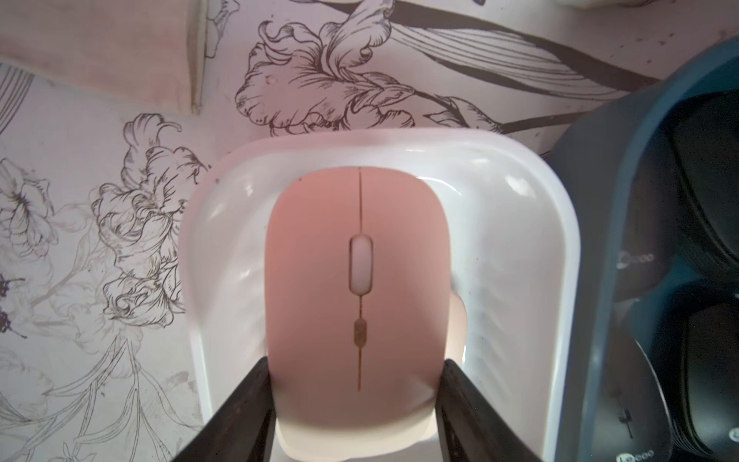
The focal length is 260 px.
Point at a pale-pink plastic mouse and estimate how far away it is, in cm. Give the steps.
Location: (358, 266)
Endpoints: (266, 316), (448, 312)
Apparent span = sqrt((448 - 266)^2 + (316 - 312)^2) = 182 px
Actual span: about 5.6 cm
Distance = focal length * actual span / apparent span = 260 * 5.6 / 182 = 8.0 cm
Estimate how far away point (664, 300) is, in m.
0.164
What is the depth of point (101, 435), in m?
0.211
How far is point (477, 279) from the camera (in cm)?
16.6
